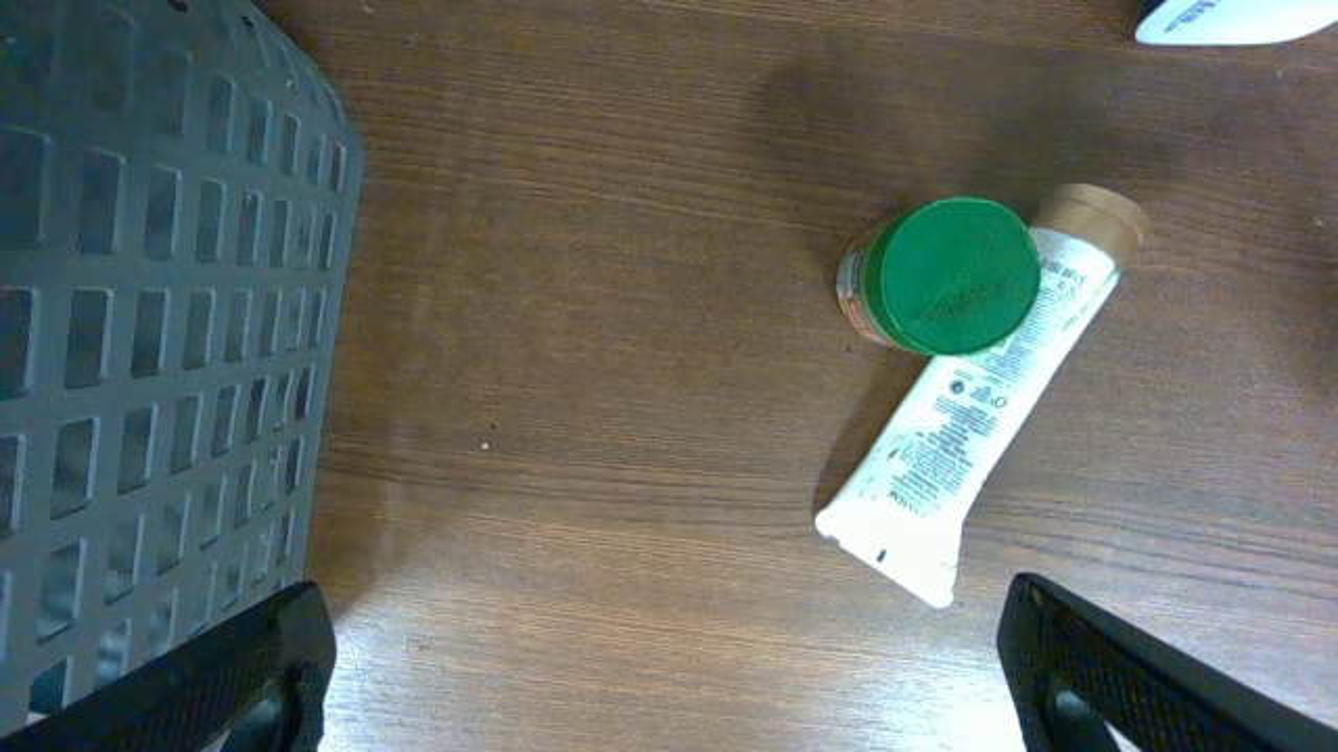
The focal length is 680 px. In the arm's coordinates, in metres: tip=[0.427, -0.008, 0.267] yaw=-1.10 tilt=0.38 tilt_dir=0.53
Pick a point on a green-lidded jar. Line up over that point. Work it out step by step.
Green-lidded jar: at (941, 270)
Spot straight below the gripper: (683, 401)
Error right in the image ~ 0.106 m
Error up in the image ~ 0.065 m
Image right, in the arm's axes = (cos(yaw), sin(yaw)) = (cos(-1.10), sin(-1.10)) = (0.454, -0.891)
Image up, in the arm's axes = (-sin(yaw), cos(yaw)) = (0.891, 0.454)
Move = error right * image right + error up * image up = 0.106 * (0.454, -0.891) + 0.065 * (0.891, 0.454) = (0.106, -0.065) m
Target = tip + move = (0.427, -0.008) + (0.106, -0.065) = (0.533, -0.073) m
Distance to move = sqrt(0.106**2 + (-0.065)**2) = 0.124 m
Already lined up (within 0.02 m)? 0.124 >= 0.02, so no
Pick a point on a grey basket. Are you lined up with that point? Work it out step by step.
Grey basket: at (182, 149)
Spot straight below the gripper: (683, 401)
Error right in the image ~ -0.151 m
Error up in the image ~ 0.092 m
Image right, in the arm's axes = (cos(yaw), sin(yaw)) = (cos(-1.10), sin(-1.10)) = (0.454, -0.891)
Image up, in the arm's axes = (-sin(yaw), cos(yaw)) = (0.891, 0.454)
Move = error right * image right + error up * image up = -0.151 * (0.454, -0.891) + 0.092 * (0.891, 0.454) = (0.013, 0.176) m
Target = tip + move = (0.427, -0.008) + (0.013, 0.176) = (0.440, 0.168) m
Distance to move = sqrt(0.013**2 + 0.176**2) = 0.176 m
Lined up (within 0.02 m)? 0.176 >= 0.02, so no
